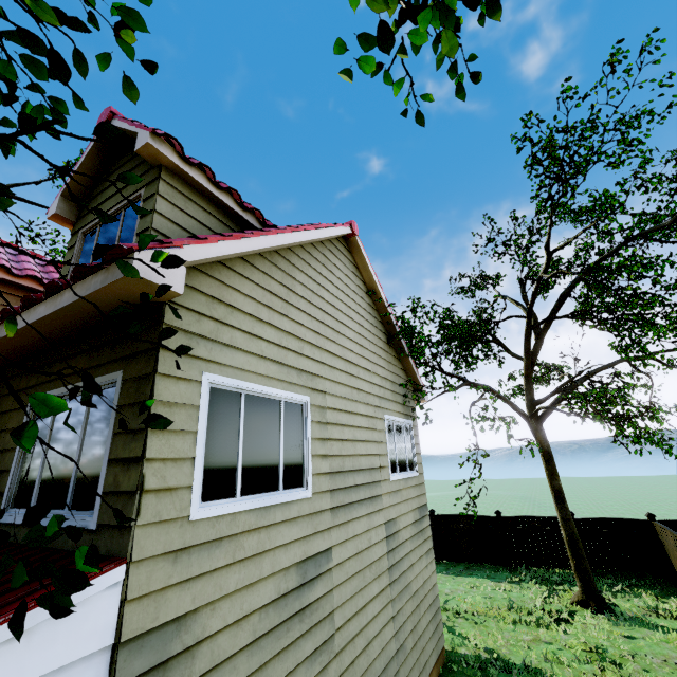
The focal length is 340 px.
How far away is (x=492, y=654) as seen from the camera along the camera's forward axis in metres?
8.01

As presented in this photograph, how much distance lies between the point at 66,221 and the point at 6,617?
5.11 m

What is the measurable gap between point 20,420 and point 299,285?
409cm

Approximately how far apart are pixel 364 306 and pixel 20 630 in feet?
23.2

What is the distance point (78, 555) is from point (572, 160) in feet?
36.2

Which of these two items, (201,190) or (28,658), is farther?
(201,190)

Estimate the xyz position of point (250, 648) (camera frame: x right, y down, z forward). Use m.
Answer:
(-0.88, 3.09, 3.37)

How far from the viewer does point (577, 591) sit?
1041cm

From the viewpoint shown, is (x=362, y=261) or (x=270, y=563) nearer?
(x=270, y=563)

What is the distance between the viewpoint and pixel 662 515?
24250mm

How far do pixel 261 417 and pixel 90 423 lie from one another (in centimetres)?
178

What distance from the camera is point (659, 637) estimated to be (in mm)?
8344

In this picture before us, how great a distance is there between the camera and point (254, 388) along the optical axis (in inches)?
165

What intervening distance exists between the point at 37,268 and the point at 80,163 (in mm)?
3783

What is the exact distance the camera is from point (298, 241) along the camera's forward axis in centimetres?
538

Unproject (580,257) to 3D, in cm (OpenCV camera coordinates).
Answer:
(947, -317, 1327)

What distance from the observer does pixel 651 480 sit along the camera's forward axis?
159 feet

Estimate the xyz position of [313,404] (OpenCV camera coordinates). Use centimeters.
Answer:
(-39, 103, 529)

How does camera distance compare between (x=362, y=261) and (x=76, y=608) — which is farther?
(x=362, y=261)

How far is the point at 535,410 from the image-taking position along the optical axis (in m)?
11.2

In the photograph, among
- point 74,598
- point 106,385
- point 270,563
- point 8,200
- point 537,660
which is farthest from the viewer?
point 537,660

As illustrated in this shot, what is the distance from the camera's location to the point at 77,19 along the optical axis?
217cm

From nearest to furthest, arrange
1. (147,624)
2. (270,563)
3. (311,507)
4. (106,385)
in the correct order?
(147,624)
(106,385)
(270,563)
(311,507)
